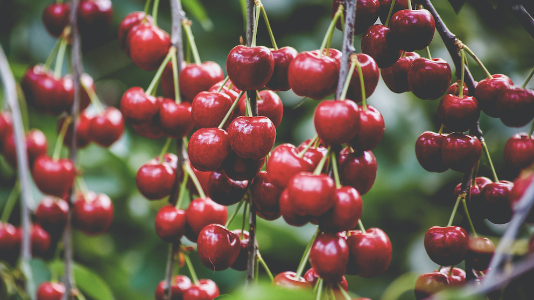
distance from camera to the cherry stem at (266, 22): 30.6 cm
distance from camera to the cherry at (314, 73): 27.5 cm
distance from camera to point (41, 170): 44.6 cm
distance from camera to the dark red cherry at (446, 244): 30.9 cm
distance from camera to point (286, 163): 27.7 cm
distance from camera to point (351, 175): 28.1 cm
